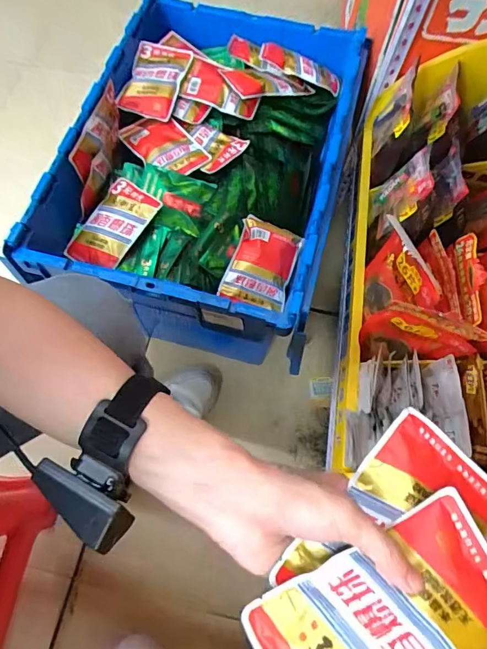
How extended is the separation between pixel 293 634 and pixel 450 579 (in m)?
0.10

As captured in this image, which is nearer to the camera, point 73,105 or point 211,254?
point 211,254

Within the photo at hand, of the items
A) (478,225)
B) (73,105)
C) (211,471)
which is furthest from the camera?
(73,105)

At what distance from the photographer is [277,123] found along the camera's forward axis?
77.6 cm

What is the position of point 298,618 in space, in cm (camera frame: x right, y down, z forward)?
(3.3, 17.3, 25.0)

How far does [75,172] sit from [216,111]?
279 mm

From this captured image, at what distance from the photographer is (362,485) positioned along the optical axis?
0.29 meters

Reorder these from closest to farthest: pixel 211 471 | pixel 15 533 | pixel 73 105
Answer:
1. pixel 211 471
2. pixel 15 533
3. pixel 73 105

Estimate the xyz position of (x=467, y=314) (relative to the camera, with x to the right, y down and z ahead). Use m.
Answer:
(0.276, -0.013, 0.522)

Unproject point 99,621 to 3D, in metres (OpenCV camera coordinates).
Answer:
(-0.249, 0.512, 0.732)

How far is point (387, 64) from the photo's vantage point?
2.222ft

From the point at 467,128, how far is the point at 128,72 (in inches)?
22.44

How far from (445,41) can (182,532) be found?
0.92 m

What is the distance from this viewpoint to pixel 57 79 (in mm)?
1162

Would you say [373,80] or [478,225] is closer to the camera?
[478,225]

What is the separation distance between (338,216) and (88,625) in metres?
0.94

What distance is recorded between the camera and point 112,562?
2.497 feet

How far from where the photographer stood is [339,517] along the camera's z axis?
0.816 feet

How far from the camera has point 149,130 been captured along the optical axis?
2.368 feet

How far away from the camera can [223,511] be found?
0.860ft

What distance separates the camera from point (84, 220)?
0.69 meters

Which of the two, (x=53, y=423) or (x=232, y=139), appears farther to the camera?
(x=232, y=139)

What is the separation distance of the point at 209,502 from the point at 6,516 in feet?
1.85
